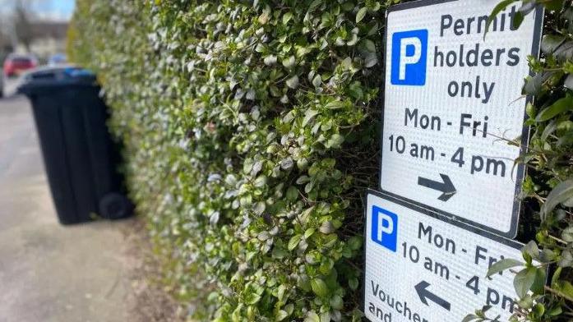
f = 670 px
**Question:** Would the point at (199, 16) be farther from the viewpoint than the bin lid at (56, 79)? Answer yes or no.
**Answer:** no

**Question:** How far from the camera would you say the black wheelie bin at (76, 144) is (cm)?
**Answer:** 439 cm

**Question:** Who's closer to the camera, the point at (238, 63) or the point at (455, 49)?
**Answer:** the point at (455, 49)

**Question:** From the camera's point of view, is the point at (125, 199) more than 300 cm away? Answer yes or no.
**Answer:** yes

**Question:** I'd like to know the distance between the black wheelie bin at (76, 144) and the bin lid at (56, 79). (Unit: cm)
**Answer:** 44 cm

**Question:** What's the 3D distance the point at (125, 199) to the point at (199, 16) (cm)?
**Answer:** 243 cm

